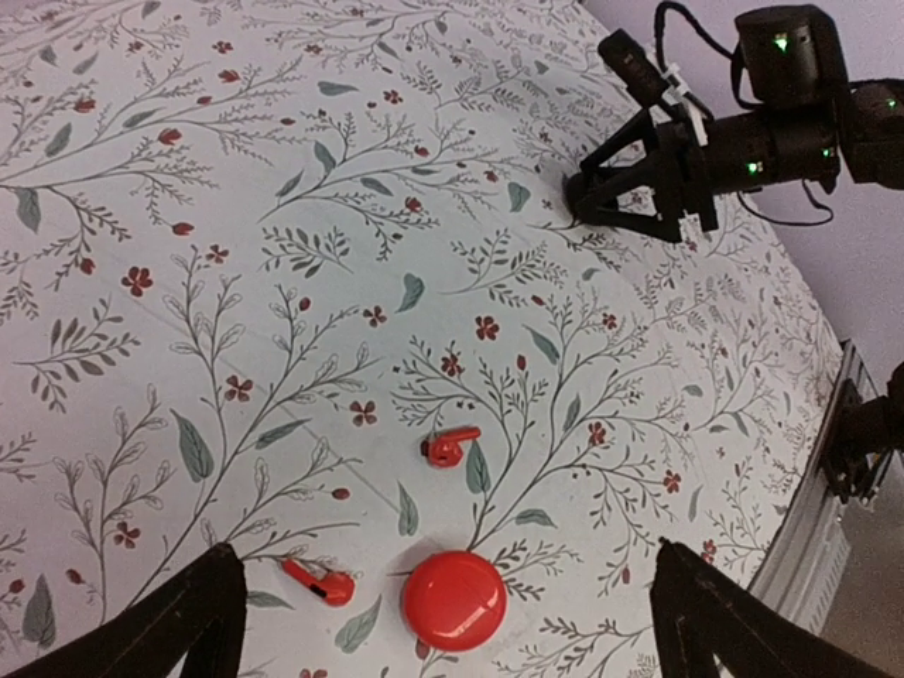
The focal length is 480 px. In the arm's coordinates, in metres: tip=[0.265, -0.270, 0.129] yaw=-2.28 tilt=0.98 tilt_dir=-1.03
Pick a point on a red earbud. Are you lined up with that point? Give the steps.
Red earbud: at (336, 586)
Where the gripper would land if it went straight down: (332, 563)
Offset right in the picture ~ 0.000 m
Offset up in the picture ~ -0.011 m
Picture right, in the arm's axes = (cos(yaw), sin(yaw)) = (cos(-2.28), sin(-2.28)) = (-0.651, -0.759)
Picture up, in the arm's axes = (-sin(yaw), cos(yaw)) = (0.759, -0.651)
Move = offset right * picture right + offset up * picture up = 0.000 * (-0.651, -0.759) + (-0.011) * (0.759, -0.651) = (-0.008, 0.007) m
Goal = tip + move = (0.265, -0.270) + (-0.008, 0.007) = (0.257, -0.263) m
Distance to move = sqrt((-0.008)**2 + 0.007**2) = 0.011 m
Lined up (within 0.02 m)? 0.011 < 0.02, so yes
